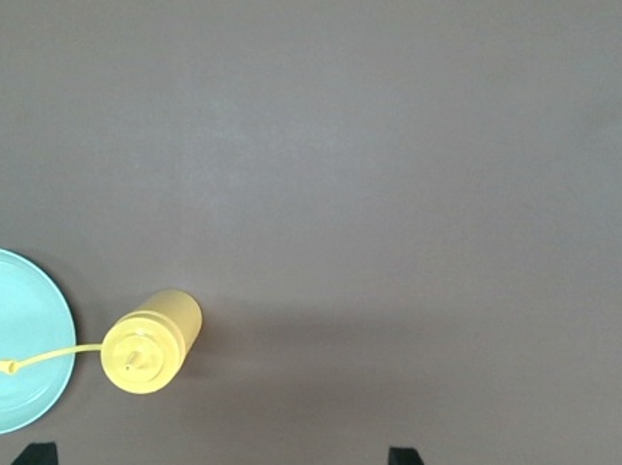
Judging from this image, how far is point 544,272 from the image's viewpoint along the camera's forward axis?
2.053 feet

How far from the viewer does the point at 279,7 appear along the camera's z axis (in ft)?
1.932

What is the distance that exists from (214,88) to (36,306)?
0.296 meters

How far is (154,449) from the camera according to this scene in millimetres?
587

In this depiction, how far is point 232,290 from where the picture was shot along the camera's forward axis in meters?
0.591

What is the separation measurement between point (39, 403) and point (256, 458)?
0.781ft

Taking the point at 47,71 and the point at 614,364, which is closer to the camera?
the point at 47,71

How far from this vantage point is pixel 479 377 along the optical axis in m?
0.621

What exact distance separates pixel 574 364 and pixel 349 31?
1.435 ft

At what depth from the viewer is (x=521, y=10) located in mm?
615

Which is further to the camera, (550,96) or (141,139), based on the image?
(550,96)

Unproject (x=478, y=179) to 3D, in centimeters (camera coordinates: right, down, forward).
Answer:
(17.7, -5.6, 61.5)

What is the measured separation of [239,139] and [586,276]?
1.327 feet

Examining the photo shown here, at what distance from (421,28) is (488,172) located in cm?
16.8

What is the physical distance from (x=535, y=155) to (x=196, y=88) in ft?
1.206

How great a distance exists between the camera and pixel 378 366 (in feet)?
1.997

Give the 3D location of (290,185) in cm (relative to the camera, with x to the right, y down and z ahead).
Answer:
(-2.3, -4.9, 59.5)

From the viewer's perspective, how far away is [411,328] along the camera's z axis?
612mm

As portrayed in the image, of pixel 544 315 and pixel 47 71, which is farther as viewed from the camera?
pixel 544 315

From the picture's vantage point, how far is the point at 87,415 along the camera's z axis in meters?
0.579

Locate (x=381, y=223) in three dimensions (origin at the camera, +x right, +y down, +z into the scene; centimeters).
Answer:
(7.4, -1.0, 60.6)
